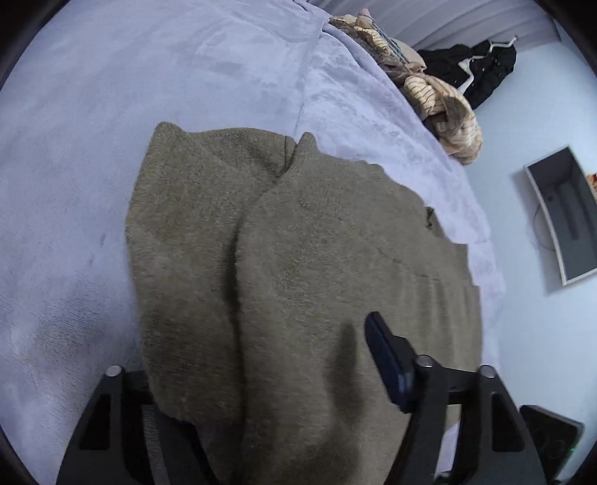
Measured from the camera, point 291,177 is fourteen centimetres away.
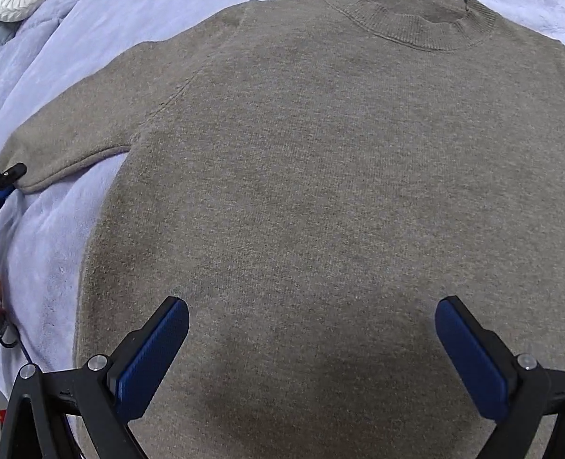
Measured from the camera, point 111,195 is eighteen centimetres away.
